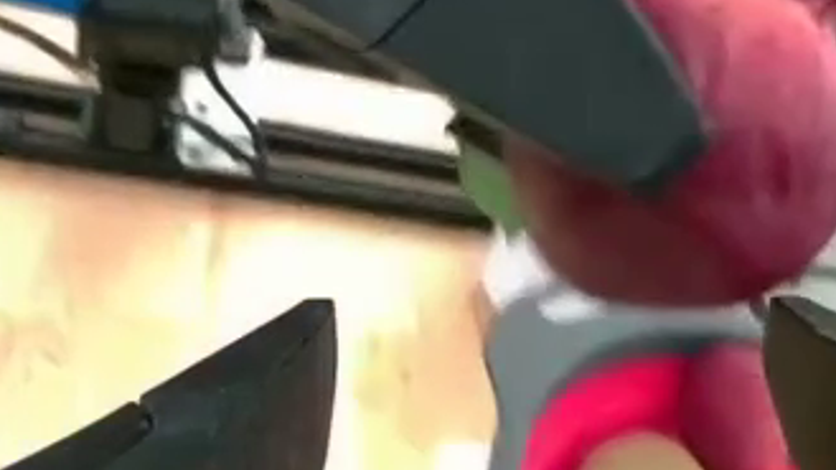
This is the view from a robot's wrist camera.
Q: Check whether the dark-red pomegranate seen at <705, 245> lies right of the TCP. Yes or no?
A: Yes.
